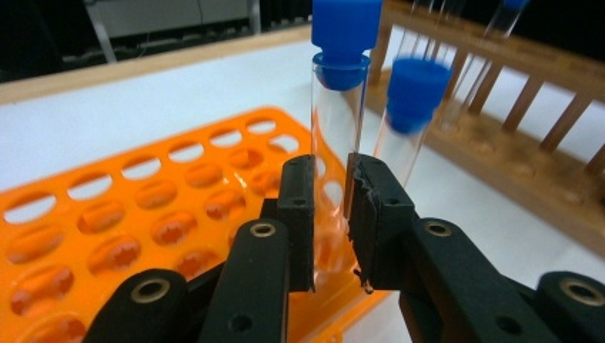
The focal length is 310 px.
<question>Looking at the smooth matt blue plastic cap located at <421, 76>, how wide is it? A rough figure will do. Don't use digits.</question>
<answer>Fourteen millimetres</answer>
<question>What's the overall length of the smooth matt blue plastic cap located at <421, 76>? A rough figure will do. Don't use digits.</question>
<answer>Twenty-one millimetres</answer>
<question>What depth does the camera see the wooden rack at? A rough figure will do. Don't use digits.</question>
<answer>Two hundred five millimetres</answer>
<question>For the log: distance between the wooden rack located at <555, 183> and the smooth matt blue plastic cap located at <421, 76>? A rough figure will do. Don't use digits.</question>
<answer>One hundred eighty-seven millimetres</answer>
